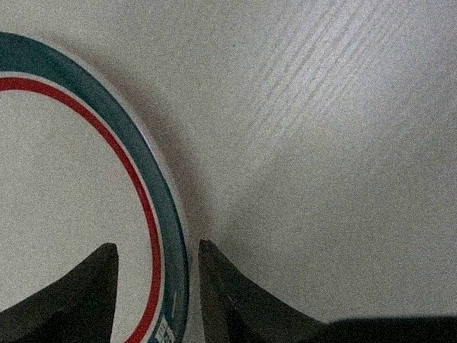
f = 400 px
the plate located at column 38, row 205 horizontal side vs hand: Left
